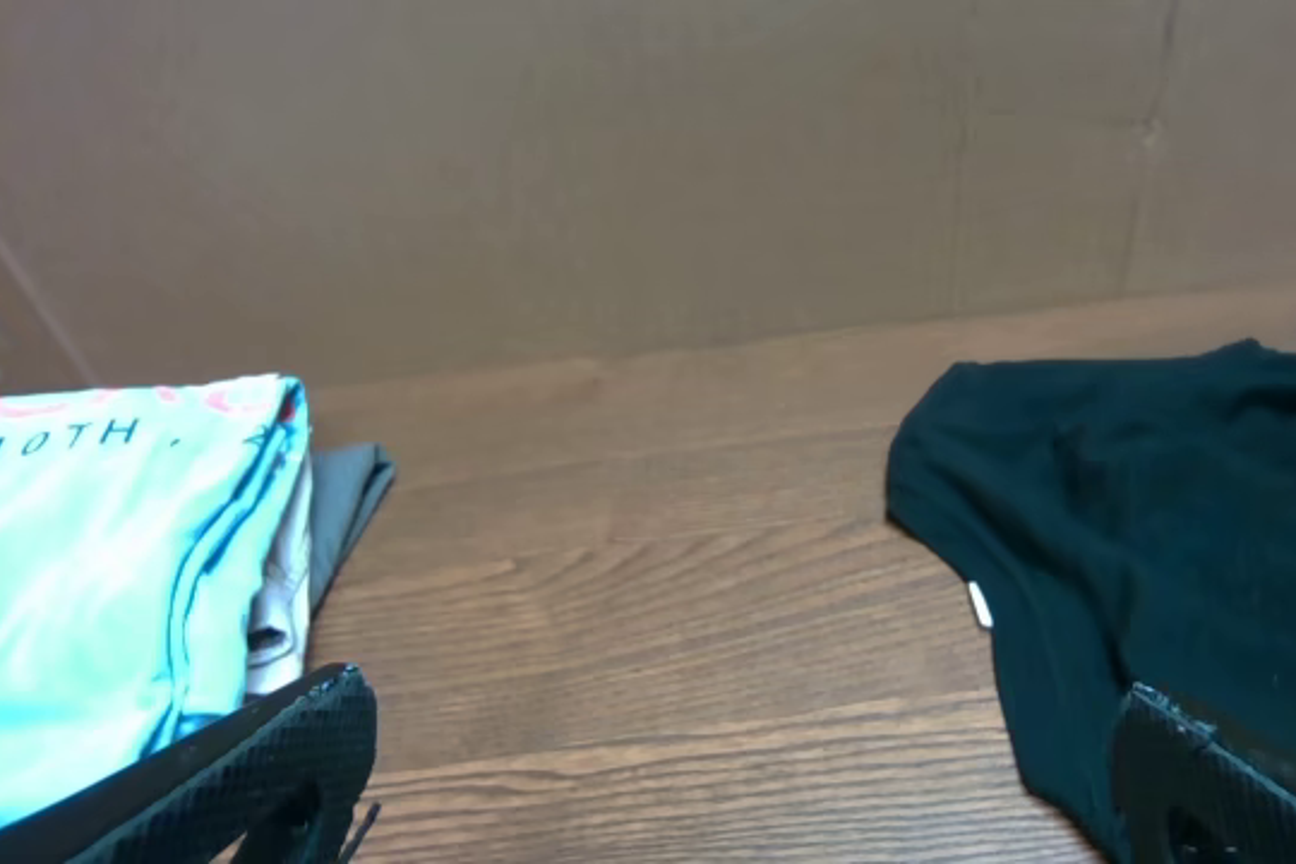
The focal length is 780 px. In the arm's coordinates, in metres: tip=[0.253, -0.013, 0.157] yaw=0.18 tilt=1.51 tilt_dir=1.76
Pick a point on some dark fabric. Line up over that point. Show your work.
Dark fabric: at (1222, 517)
Spot straight below the gripper: below the image
Error right in the image: about 0.221 m
Error up in the image: about 0.245 m
Image right, in the arm's axes = (cos(yaw), sin(yaw)) = (cos(0.18), sin(0.18)) = (0.984, 0.179)
Image up, in the arm's axes = (-sin(yaw), cos(yaw)) = (-0.179, 0.984)
Move = error right * image right + error up * image up = 0.221 * (0.984, 0.179) + 0.245 * (-0.179, 0.984) = (0.174, 0.281) m
New position = tip + move = (0.253, -0.013) + (0.174, 0.281) = (0.427, 0.268) m
Length of the move = sqrt(0.174^2 + 0.281^2) = 0.331 m
Lined up to begin with (within 0.02 m)? 0.331 >= 0.02, so no
